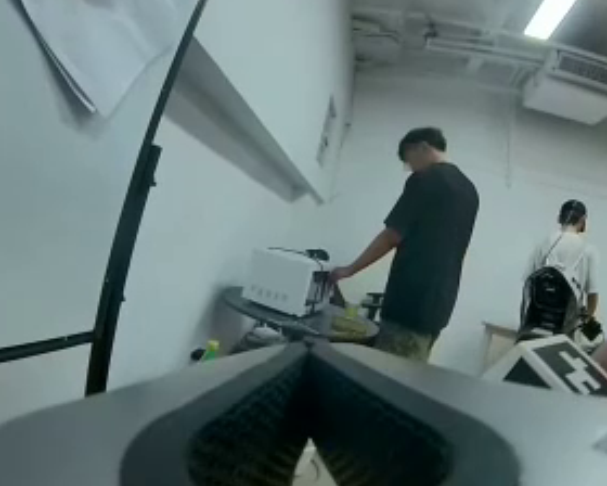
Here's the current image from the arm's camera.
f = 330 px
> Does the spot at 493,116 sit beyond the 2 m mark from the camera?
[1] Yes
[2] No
[1]
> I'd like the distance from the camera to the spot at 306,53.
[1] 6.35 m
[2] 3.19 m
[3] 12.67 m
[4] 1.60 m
[4]
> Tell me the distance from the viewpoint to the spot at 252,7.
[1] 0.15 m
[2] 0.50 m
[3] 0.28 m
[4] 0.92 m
[4]
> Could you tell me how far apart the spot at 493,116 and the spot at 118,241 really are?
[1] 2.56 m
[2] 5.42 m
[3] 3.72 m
[3]
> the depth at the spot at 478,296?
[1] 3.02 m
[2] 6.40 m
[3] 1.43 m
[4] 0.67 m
[1]
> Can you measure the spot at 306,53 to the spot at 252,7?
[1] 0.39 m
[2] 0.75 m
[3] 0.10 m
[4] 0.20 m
[2]
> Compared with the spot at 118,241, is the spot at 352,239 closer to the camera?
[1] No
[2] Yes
[1]
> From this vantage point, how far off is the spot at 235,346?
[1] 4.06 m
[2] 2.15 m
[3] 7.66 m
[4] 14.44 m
[2]
